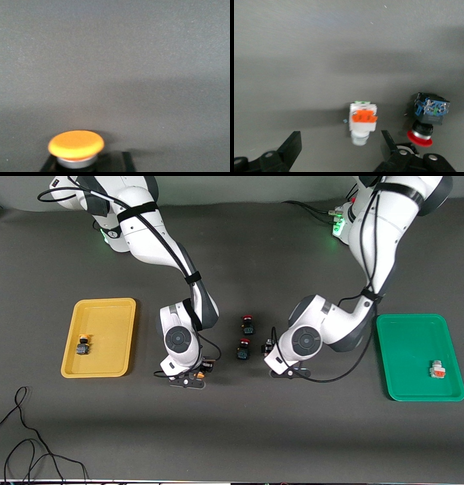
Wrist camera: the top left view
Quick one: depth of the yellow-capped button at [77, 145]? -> That's 12.9 centimeters.
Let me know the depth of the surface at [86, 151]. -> It's 12.6 centimeters away.
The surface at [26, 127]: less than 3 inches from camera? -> nope
